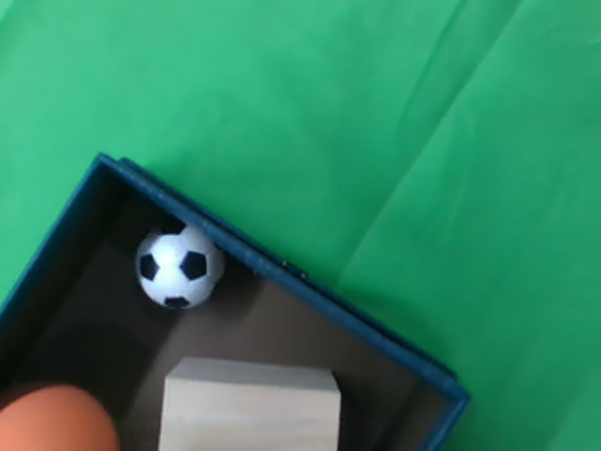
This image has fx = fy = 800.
Measured from the camera, the surface at (473, 344) is 0.337 m away.
A string stretched from the surface at (480, 437) to the tiny soccer ball seen at (179, 270) would measure 0.144 m.
The estimated depth of the surface at (505, 229) from the camera is 0.339 m.
